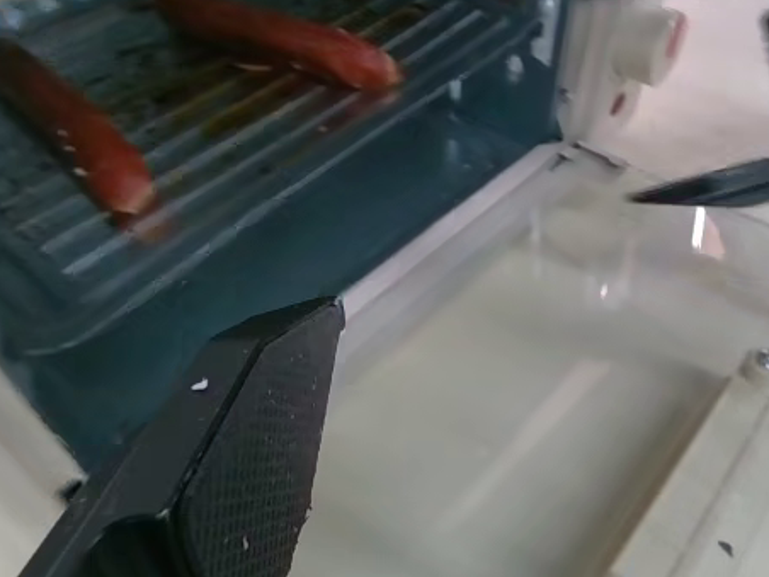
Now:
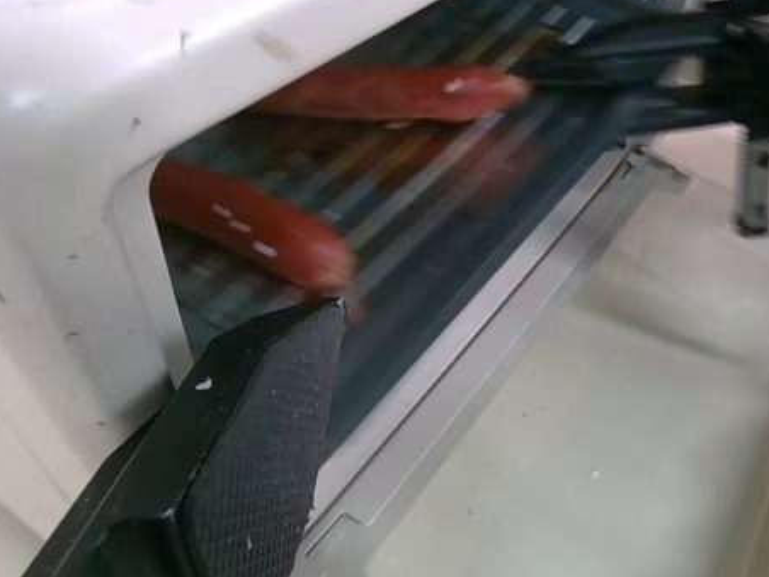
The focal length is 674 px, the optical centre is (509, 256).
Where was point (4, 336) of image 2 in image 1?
out of view
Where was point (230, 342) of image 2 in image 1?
on the gripper
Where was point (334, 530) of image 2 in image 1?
hidden
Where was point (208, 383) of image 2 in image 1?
on the gripper
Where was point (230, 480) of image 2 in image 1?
on the gripper
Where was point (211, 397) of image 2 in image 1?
on the gripper
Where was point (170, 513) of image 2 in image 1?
on the gripper
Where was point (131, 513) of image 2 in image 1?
on the gripper
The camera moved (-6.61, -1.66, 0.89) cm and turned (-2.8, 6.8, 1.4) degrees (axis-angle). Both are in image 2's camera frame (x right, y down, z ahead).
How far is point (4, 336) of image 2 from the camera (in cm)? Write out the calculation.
Match in image 1: out of view, so can't triangulate
Depth by eye ~ 6.9 cm
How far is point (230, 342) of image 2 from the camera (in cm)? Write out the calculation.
Match in image 1: it moves with the camera, so can't triangulate
Depth by eye ~ 8.0 cm
